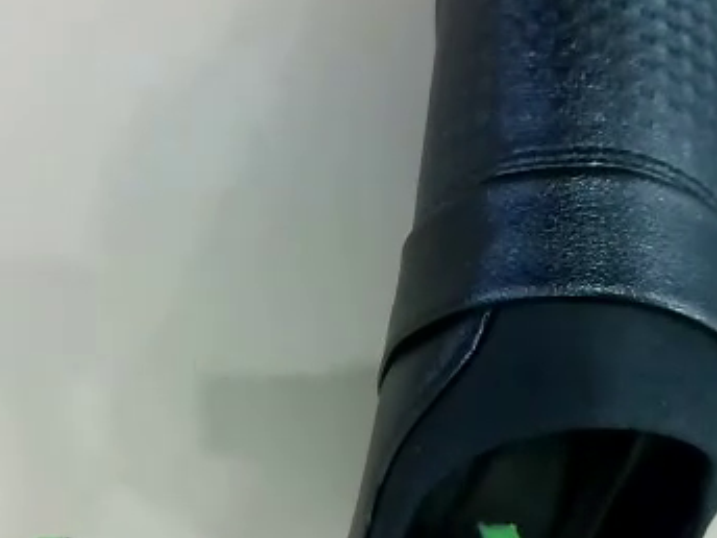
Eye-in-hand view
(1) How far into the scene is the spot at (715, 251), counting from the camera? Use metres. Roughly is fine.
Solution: 0.12 m
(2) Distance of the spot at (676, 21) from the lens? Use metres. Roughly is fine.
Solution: 0.13 m
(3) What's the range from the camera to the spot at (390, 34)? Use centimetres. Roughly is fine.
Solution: 19 cm
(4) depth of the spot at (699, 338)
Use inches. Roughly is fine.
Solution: 4 in
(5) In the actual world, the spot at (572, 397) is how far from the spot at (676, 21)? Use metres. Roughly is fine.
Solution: 0.08 m
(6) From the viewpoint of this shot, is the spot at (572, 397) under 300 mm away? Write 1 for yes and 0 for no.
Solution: 1
